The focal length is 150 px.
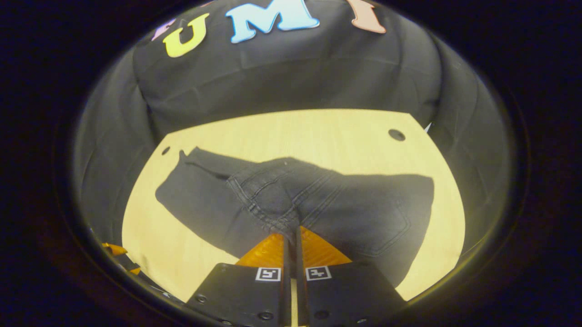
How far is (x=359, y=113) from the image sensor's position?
417mm

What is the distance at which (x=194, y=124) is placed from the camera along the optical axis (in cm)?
46.5

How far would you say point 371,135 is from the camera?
0.341 meters

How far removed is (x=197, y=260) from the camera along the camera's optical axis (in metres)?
0.176

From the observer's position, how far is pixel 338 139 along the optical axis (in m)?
0.341

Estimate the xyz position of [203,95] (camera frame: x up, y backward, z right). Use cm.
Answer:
(27.5, -36.6, -29.8)

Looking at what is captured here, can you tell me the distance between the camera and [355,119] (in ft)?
1.301

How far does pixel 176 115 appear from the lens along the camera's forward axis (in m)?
0.413

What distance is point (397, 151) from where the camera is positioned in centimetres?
29.2

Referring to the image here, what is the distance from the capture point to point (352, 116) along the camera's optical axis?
41.0 cm

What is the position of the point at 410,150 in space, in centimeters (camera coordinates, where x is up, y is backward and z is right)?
(5.0, -28.8, 31.1)
